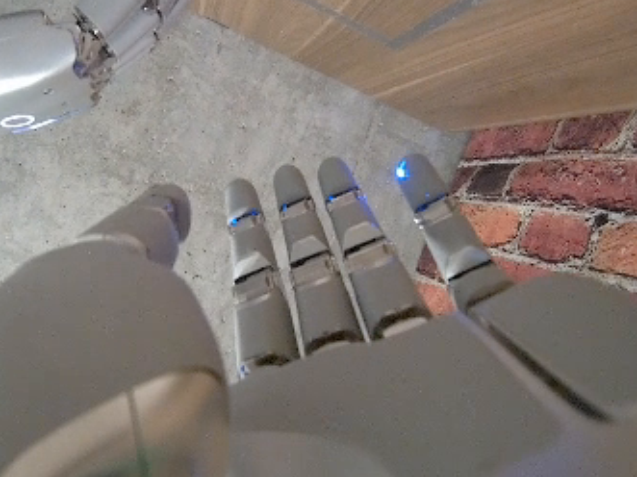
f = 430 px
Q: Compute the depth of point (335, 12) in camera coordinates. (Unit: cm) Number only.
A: 56
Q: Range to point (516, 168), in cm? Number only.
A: 69
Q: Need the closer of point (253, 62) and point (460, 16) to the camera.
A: point (460, 16)
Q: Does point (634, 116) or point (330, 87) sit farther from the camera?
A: point (330, 87)
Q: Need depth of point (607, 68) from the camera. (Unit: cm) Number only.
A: 50
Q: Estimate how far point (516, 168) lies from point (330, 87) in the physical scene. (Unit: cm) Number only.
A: 33
